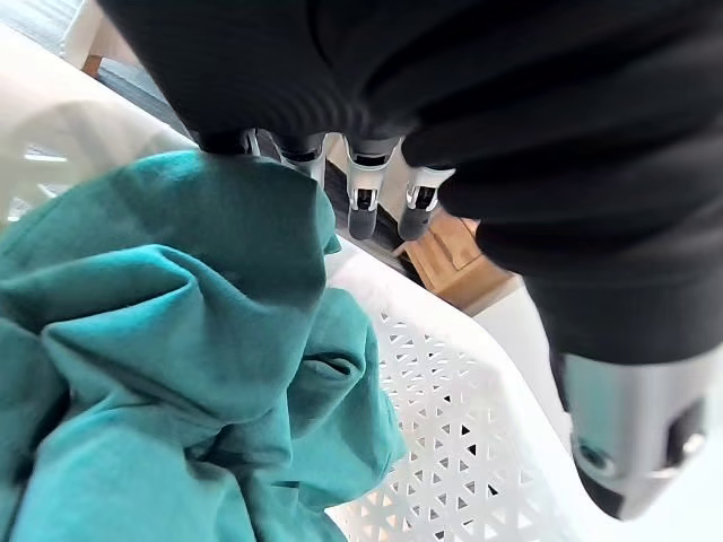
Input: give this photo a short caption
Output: robot hand over a laundry basket
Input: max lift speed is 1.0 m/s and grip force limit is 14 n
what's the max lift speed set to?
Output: 1.0 m/s
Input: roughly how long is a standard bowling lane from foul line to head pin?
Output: it's about 60 feet, or a bit over 18 metres.
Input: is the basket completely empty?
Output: no, there's fabric in it.
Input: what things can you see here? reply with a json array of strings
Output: ["teal cloth", "white perforated basket", "black and silver robot hand", "light wooden object"]
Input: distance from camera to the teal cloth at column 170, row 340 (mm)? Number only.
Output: 86
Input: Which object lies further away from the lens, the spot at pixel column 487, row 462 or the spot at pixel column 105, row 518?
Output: spot at pixel column 487, row 462
